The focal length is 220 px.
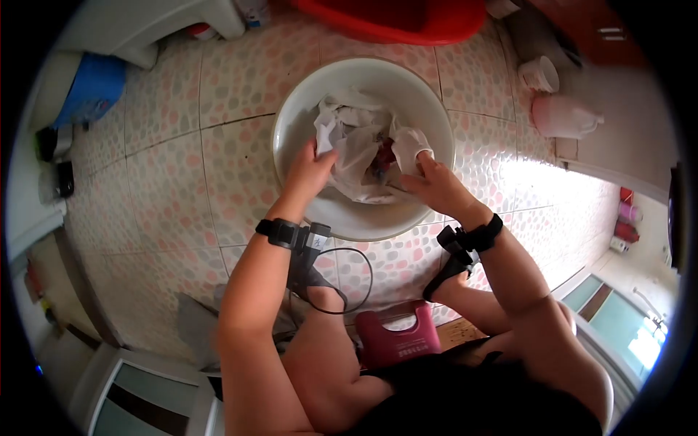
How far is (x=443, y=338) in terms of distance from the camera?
0.627 metres

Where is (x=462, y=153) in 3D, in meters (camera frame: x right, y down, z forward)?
(0.311, -0.174, 0.520)

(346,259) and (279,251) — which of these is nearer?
(279,251)

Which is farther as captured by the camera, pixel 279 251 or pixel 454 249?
pixel 454 249

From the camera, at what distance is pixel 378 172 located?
1.485 feet

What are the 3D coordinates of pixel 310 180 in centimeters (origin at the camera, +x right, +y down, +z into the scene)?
(-5.0, -5.3, 30.3)

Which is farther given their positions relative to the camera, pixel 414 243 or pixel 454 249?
pixel 414 243

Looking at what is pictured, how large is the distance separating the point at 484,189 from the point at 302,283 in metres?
0.568

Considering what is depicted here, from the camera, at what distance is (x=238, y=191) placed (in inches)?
18.58

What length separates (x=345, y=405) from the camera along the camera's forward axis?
0.623 ft

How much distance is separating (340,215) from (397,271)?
26.2cm

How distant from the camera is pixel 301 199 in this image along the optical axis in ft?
0.976

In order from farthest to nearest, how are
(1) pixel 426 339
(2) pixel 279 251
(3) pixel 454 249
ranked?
(1) pixel 426 339
(3) pixel 454 249
(2) pixel 279 251

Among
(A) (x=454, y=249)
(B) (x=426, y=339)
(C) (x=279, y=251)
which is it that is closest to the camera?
(C) (x=279, y=251)

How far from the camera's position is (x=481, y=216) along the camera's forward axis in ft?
0.881

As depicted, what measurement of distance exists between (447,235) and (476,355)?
0.250 meters

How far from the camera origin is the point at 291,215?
291 millimetres

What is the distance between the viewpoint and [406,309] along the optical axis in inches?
25.17

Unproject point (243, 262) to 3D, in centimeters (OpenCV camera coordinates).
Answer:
(-13.5, 5.8, 26.9)

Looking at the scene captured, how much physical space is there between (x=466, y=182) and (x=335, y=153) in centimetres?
40.0

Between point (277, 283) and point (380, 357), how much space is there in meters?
0.364

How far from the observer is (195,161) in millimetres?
434

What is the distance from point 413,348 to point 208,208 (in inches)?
24.16
